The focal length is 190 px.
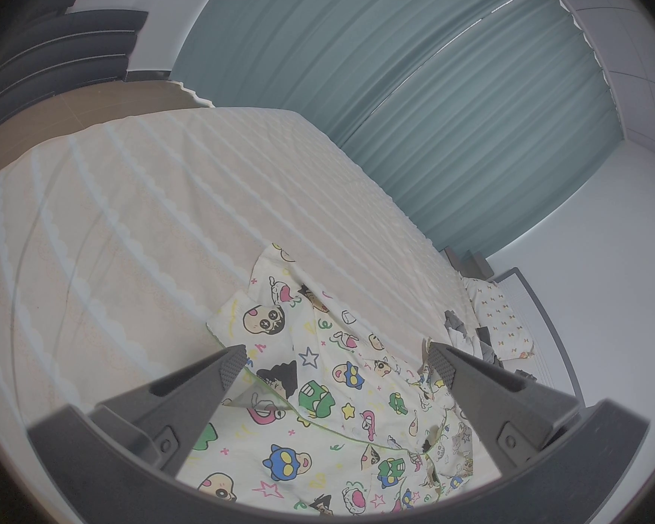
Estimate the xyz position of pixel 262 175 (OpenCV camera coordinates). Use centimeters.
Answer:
(-14.9, -19.5, 40.4)

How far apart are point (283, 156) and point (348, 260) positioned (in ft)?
1.191

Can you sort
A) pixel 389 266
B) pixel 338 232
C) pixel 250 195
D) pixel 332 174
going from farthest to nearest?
pixel 332 174
pixel 389 266
pixel 338 232
pixel 250 195

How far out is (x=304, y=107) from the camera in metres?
1.091

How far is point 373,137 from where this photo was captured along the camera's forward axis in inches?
44.76

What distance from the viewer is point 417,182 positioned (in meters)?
1.269

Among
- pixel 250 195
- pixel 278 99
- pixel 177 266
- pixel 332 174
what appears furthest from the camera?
pixel 278 99

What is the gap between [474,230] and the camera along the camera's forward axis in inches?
56.16

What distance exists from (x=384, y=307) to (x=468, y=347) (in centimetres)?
42.8

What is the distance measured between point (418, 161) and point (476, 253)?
108.9cm

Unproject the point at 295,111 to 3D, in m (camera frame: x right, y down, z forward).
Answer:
(-0.234, -1.040, 1.114)

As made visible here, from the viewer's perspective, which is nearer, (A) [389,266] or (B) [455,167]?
(A) [389,266]

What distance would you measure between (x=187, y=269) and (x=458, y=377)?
26.6cm

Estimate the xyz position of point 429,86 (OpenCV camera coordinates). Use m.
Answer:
(0.635, -1.108, 0.843)

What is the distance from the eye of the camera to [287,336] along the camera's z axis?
0.234 m

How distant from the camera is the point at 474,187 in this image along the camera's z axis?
1181 millimetres

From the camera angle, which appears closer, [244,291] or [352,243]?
[244,291]

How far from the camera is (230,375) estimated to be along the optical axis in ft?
0.281

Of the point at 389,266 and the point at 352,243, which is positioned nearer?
the point at 352,243

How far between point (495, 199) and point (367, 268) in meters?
1.529

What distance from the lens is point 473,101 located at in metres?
0.813

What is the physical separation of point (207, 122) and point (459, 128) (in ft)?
4.696

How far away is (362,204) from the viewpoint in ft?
2.370
